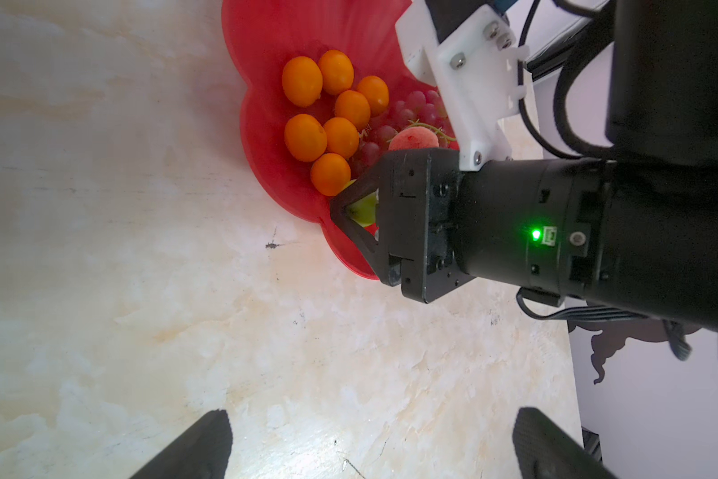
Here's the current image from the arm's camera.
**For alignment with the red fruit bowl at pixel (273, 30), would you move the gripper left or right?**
Left

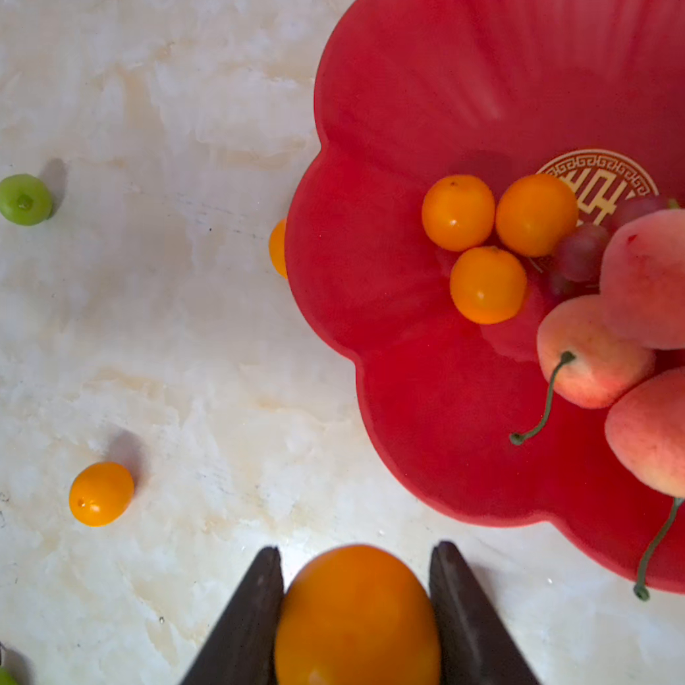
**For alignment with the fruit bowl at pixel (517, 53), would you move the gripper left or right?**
Right

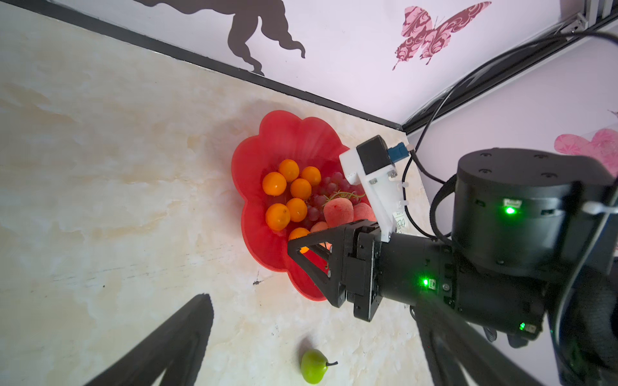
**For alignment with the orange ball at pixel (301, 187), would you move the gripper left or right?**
Left

